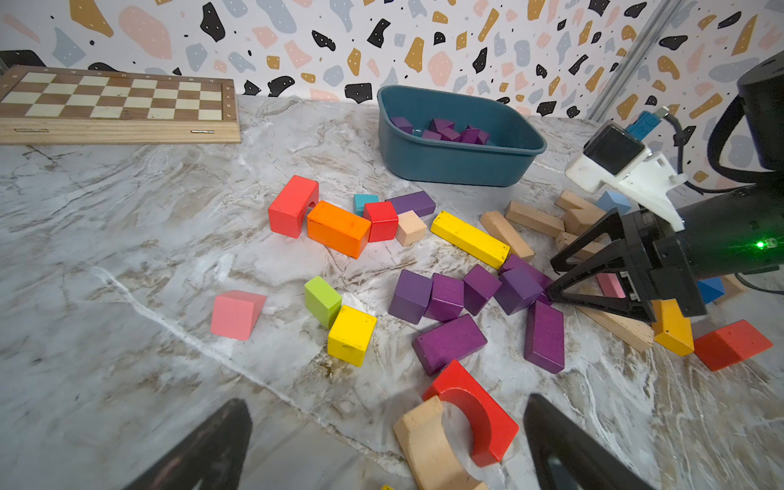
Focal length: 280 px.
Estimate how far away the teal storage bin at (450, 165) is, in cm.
39.6
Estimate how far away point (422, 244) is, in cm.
30.7
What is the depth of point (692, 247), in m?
0.205
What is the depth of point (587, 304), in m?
0.254
